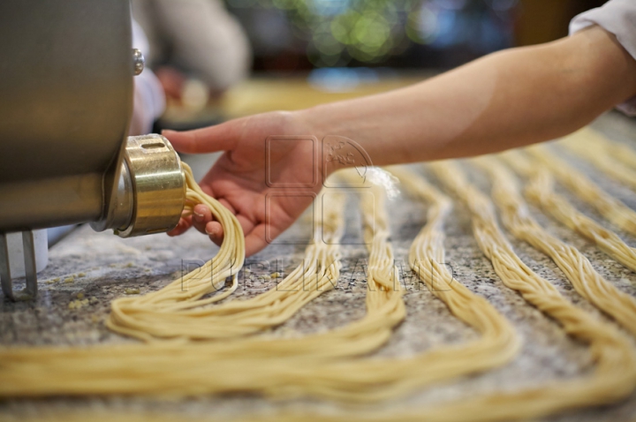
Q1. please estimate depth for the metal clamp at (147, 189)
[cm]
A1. 74.7 centimeters

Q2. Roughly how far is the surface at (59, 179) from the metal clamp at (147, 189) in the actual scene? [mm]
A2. 75 millimeters

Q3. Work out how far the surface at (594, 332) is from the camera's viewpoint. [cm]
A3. 65.1 centimeters

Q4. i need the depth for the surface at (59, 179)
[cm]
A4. 70.6 centimeters

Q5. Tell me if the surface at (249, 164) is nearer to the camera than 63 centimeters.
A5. No

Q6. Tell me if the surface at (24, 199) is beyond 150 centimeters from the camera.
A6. No

